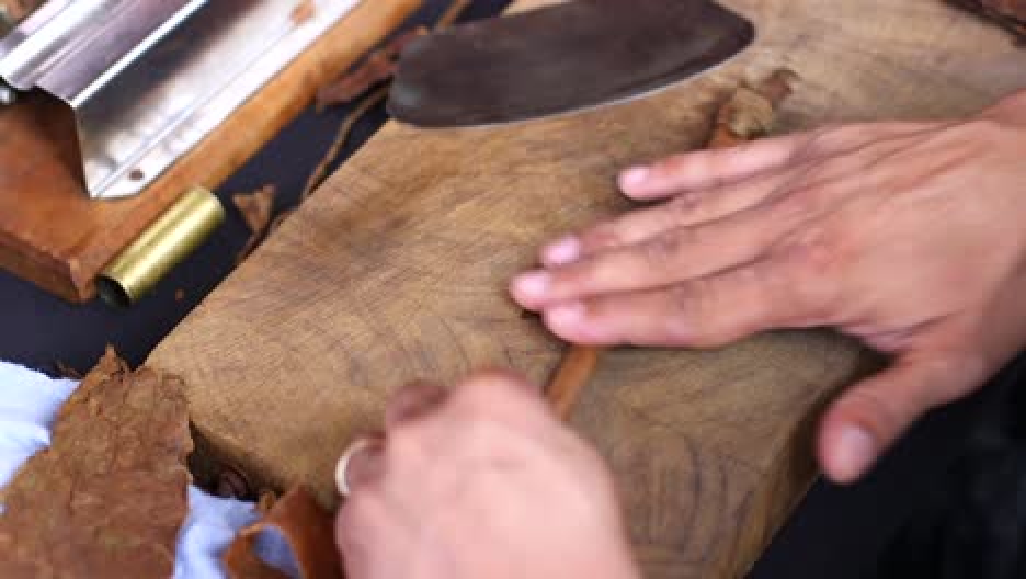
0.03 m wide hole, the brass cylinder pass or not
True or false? true
